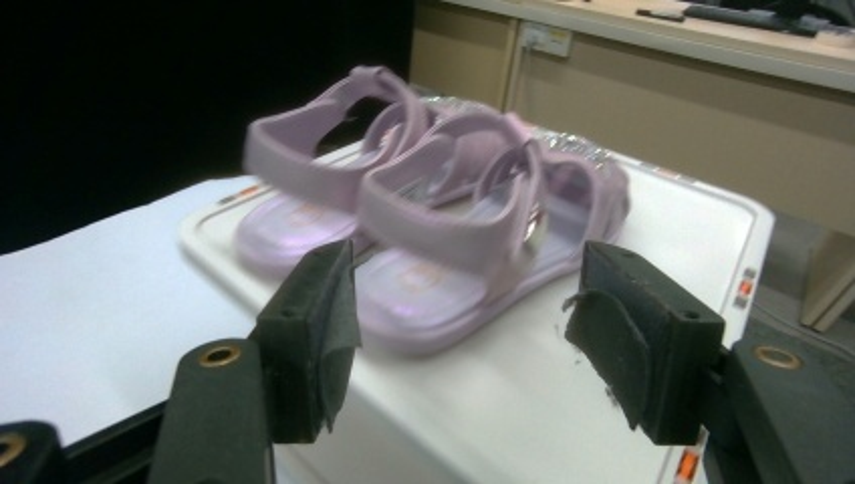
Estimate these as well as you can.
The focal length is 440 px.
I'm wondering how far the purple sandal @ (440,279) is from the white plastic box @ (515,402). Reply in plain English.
Straight line: 2.1 inches.
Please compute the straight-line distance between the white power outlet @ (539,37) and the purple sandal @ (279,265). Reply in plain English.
I get 58.2 inches.
